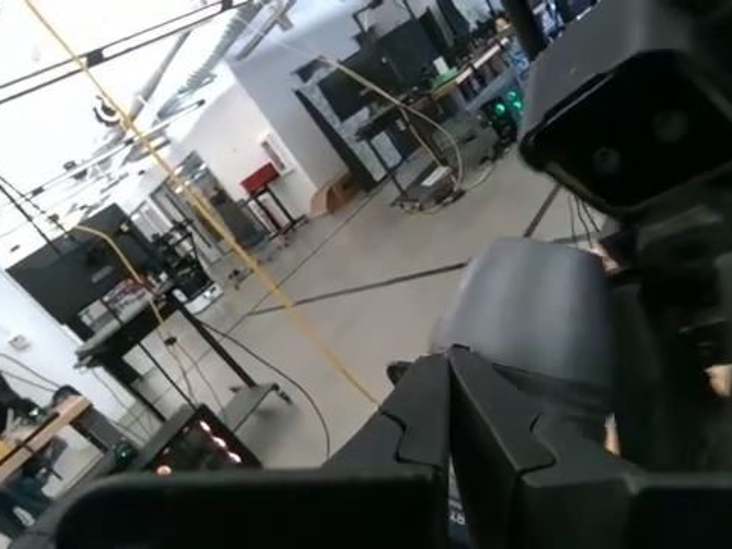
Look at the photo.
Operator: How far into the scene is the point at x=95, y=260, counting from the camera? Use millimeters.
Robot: 2584 mm
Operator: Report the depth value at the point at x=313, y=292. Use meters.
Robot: 4.625 m
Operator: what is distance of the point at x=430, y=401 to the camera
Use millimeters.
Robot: 78 mm
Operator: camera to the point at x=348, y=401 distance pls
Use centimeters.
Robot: 263.9 cm
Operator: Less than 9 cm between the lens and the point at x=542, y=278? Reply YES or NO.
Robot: NO
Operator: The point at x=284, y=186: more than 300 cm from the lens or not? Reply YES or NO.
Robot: YES
